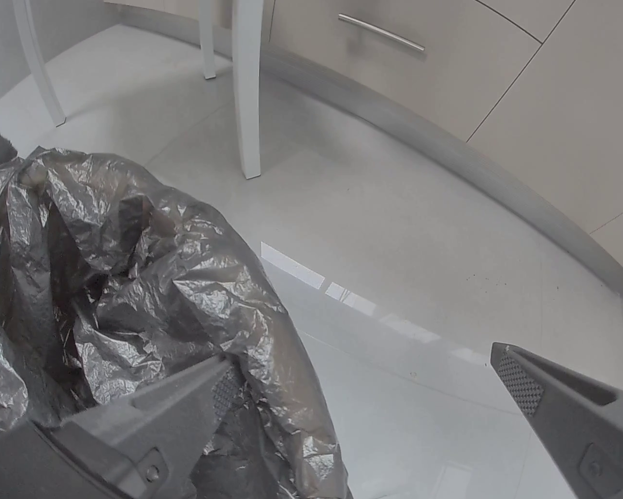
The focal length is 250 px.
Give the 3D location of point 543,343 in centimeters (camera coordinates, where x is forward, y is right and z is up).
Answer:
(34.8, 44.3, -20.3)

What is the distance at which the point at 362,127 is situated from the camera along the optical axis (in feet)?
1.71

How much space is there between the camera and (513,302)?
379 mm

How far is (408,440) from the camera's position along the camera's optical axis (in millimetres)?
273

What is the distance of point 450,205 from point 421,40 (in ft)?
1.06

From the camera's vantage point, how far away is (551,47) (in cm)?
18.0

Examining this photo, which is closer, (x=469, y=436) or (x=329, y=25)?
(x=469, y=436)

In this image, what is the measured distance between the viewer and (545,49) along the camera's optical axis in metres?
0.19

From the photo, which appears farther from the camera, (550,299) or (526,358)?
(550,299)

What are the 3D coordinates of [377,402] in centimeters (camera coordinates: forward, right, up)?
(29.3, 7.8, -20.0)

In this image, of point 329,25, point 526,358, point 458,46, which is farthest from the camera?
point 329,25

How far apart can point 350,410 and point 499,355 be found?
0.27 meters

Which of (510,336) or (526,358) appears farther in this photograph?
(510,336)

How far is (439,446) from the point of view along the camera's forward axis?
269mm

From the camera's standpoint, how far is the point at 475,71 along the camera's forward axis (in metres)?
0.28

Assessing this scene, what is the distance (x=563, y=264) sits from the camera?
0.45m

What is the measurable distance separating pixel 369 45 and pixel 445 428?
620 millimetres

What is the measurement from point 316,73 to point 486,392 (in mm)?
711

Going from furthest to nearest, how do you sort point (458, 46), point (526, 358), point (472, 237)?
point (472, 237) > point (458, 46) > point (526, 358)

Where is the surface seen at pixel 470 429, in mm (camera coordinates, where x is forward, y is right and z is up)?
(279, 218, -275)

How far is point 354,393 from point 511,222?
1.695ft

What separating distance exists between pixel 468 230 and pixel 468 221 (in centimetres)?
2.5

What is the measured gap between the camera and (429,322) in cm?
34.8
